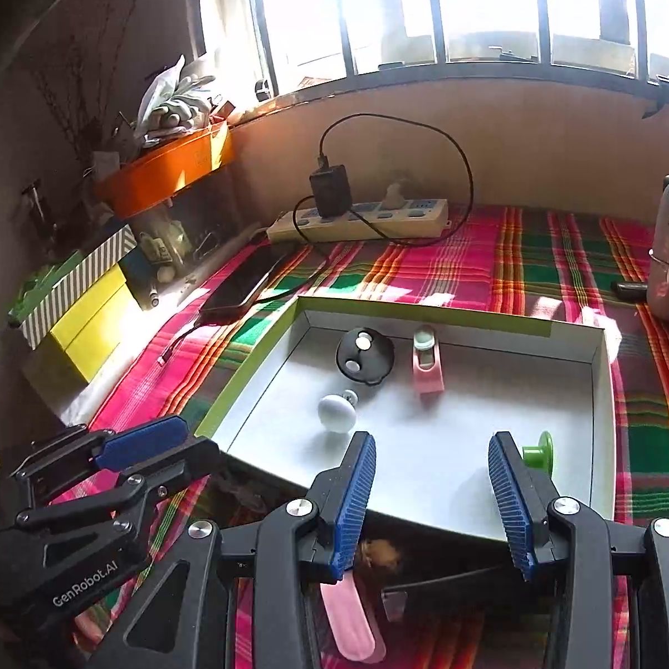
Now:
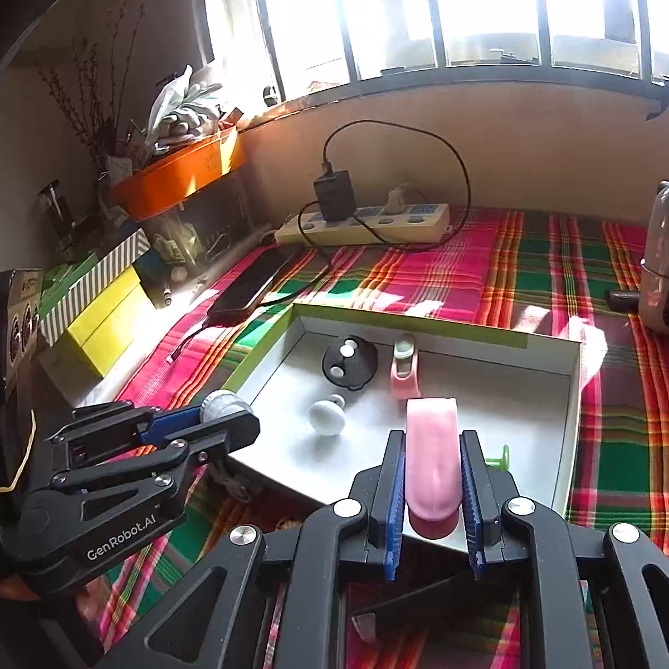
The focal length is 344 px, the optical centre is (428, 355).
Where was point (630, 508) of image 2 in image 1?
[662, 488]
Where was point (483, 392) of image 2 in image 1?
[507, 383]
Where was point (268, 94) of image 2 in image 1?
[260, 89]
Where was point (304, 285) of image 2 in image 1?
[303, 281]
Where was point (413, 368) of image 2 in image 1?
[436, 359]
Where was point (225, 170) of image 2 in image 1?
[215, 165]
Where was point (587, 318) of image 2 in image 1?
[598, 308]
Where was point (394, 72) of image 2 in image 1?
[392, 67]
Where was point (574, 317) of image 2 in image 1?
[585, 308]
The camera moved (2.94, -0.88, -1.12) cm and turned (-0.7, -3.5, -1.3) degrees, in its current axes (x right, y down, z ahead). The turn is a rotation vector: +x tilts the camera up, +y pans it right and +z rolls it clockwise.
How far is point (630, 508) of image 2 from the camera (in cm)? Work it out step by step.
In image 1: (662, 488)
Lens distortion: too large to triangulate
Depth by eye ≈ 16.4 cm
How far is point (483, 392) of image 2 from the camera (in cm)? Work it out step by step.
In image 1: (507, 383)
Lens distortion: small
Corrected for the turn = (507, 383) rotated by (0.7, 3.5, 1.3) degrees = (529, 381)
Parallax in x = 529 − 483 = 46 px
Pixels from centre = 529 − 428 = 101 px
Depth = (focal length × move right − pixels from centre × move ahead) / parallax = (344 × 2.94 − 101 × (-1.12)) / 46 = (1011.36 − (-113.12)) / 46 = 1124.48 / 46 = 24.4 cm
